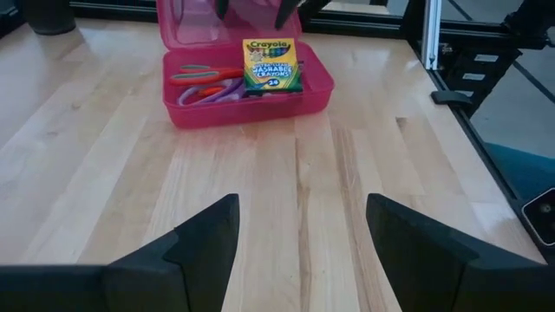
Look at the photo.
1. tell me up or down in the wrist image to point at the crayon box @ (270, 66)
up
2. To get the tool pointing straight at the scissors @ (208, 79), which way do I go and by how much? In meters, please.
0.104 metres to the left and 0.028 metres up
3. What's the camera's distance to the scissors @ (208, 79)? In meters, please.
0.365 metres
